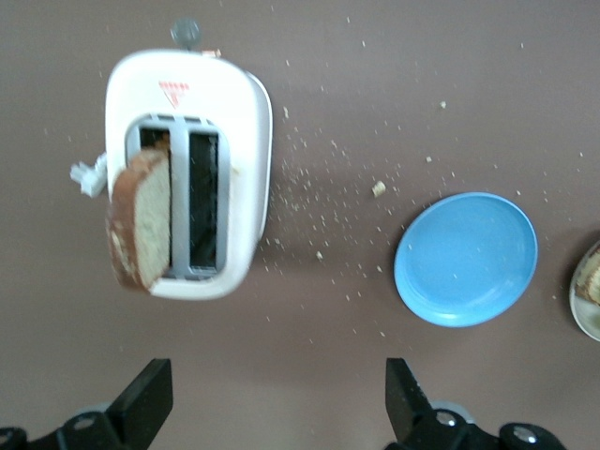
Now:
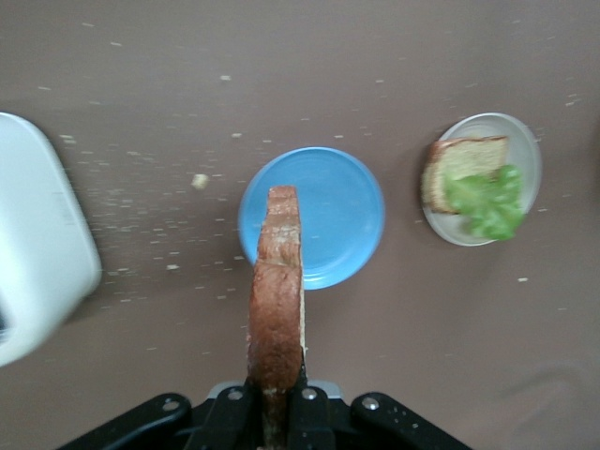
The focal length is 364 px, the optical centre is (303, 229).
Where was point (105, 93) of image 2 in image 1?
[334, 83]
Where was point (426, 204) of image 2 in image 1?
[574, 286]
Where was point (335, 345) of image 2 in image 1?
[424, 380]
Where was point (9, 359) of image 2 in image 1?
[207, 295]
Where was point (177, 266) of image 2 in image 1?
[323, 256]
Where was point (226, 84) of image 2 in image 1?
[440, 111]
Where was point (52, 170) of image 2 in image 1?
[269, 137]
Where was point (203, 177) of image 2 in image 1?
[382, 186]
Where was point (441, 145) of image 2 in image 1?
out of view
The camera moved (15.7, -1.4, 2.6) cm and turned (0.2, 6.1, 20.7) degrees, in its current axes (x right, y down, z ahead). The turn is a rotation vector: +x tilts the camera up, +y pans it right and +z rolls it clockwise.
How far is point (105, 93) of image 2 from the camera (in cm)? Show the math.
Match in image 1: (334, 83)
Lens distortion: small
With the camera's turn undone = (334, 83) rotated by (-0.2, -6.1, -20.7) degrees = (242, 89)
Shift in x = 242 - 105 = 137 px
Pixels from centre = 242 - 303 = -61 px
Depth = (focal length × move right - pixels from centre × move ahead) / shift = (364 × 15.7 - (-61) × 2.6) / 137 = (5714.8 - (-158.6)) / 137 = 5873.4 / 137 = 42.9 cm
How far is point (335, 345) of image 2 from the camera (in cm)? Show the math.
Match in image 1: (424, 380)
Lens distortion: small
With the camera's turn undone = (424, 380) rotated by (-0.2, -6.1, -20.7) degrees = (427, 332)
Shift in x = 427 - 335 = 92 px
Pixels from centre = 427 - 303 = 124 px
Depth = (focal length × move right - pixels from centre × move ahead) / shift = (364 × 15.7 - 124 × 2.6) / 92 = (5714.8 - 322.4) / 92 = 5392.4 / 92 = 58.6 cm
